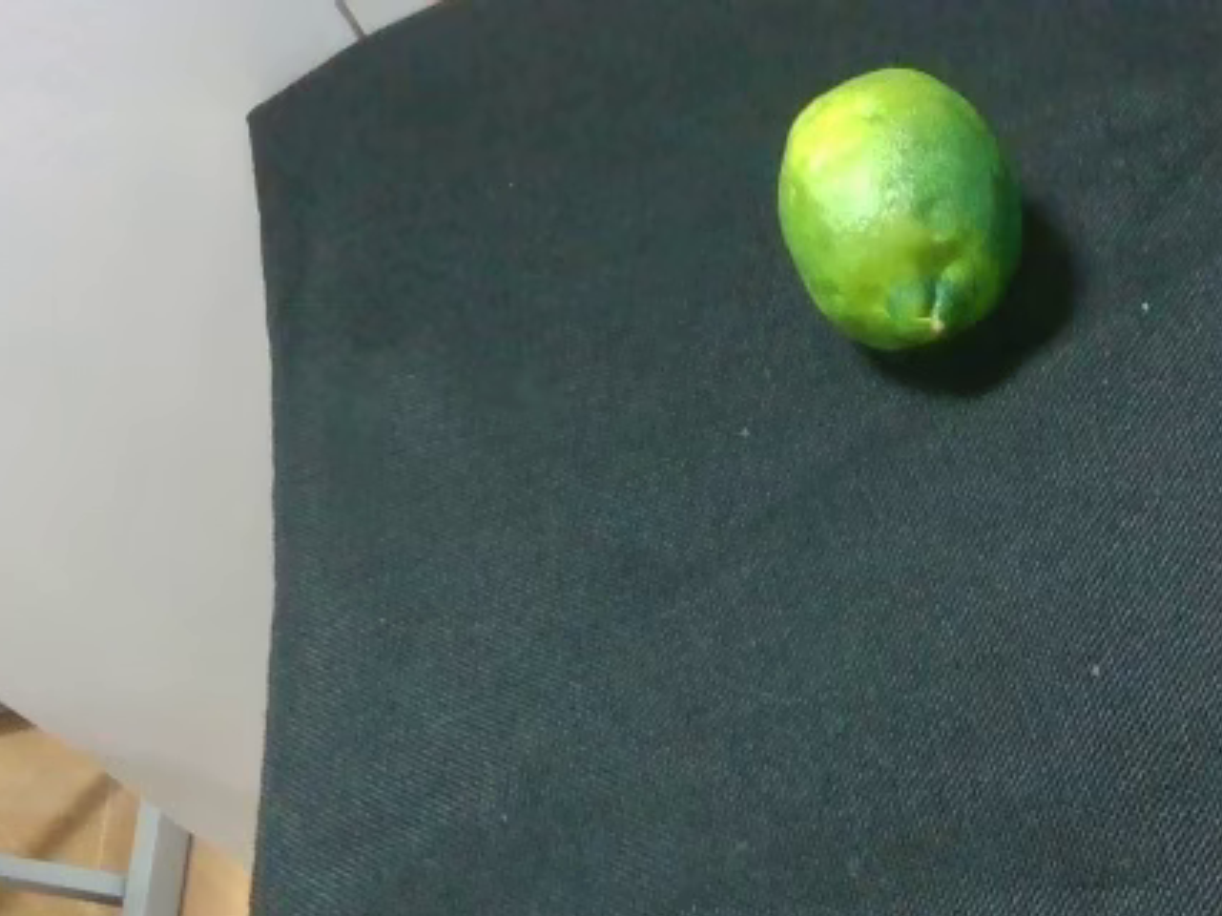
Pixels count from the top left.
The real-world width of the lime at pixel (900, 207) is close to 60 mm.
